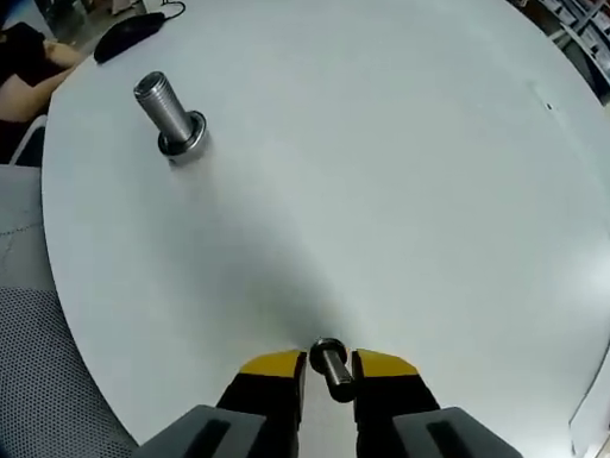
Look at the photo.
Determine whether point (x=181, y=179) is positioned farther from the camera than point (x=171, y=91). yep
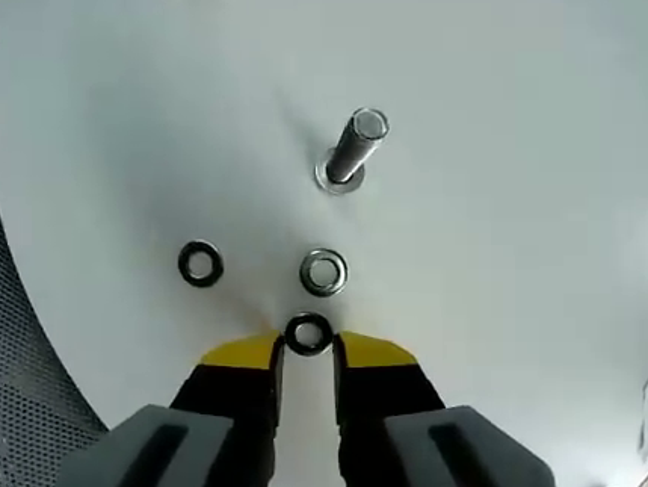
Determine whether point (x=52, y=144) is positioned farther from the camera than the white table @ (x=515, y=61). nope
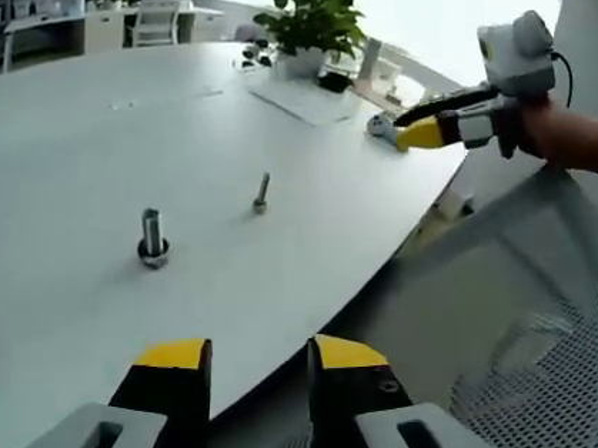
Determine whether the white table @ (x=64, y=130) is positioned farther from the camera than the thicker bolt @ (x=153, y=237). yep
